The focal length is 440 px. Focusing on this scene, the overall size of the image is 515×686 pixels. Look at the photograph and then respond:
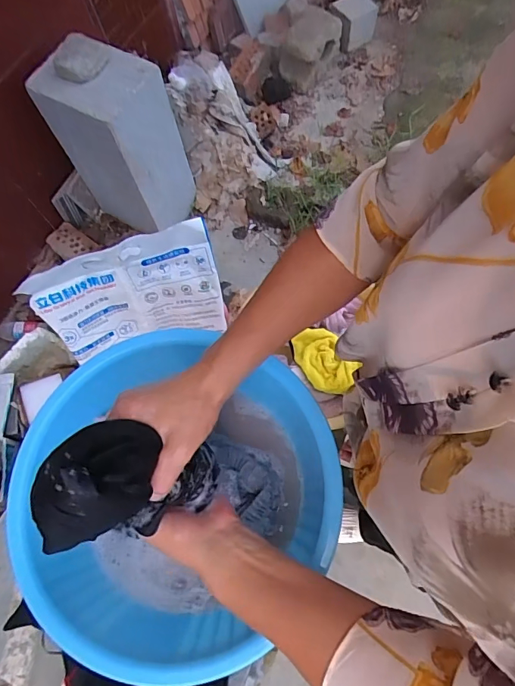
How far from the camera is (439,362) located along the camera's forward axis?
0.282 metres

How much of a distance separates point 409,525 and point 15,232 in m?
1.707

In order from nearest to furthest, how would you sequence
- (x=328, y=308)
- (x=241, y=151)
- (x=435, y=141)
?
1. (x=435, y=141)
2. (x=328, y=308)
3. (x=241, y=151)

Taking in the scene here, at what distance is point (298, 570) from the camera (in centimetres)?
38.8

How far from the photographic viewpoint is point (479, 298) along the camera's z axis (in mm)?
244

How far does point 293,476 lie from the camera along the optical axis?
57.2 cm

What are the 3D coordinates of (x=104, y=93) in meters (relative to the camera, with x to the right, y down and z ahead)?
(-0.440, -0.716, 1.272)

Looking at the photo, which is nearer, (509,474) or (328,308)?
(509,474)

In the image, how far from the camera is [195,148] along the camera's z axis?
1800mm

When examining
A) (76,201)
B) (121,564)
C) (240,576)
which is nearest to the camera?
(240,576)

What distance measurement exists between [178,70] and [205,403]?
1.827 meters

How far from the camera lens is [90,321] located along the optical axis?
87.5 centimetres

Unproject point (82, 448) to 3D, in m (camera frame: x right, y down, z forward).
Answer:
(-0.129, 0.078, 0.327)

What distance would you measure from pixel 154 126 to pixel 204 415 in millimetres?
1313

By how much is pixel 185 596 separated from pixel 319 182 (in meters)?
1.792

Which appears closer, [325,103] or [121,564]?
[121,564]

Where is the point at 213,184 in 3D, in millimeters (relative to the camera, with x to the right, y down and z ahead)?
(-187, -670, 1871)

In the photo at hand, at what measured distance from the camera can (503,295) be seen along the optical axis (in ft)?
0.761

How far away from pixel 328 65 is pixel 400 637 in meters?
2.801

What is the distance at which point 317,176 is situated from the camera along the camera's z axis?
197.0 centimetres

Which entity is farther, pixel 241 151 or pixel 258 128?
pixel 258 128

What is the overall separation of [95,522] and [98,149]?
1.374 metres

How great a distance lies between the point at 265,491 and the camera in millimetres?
537
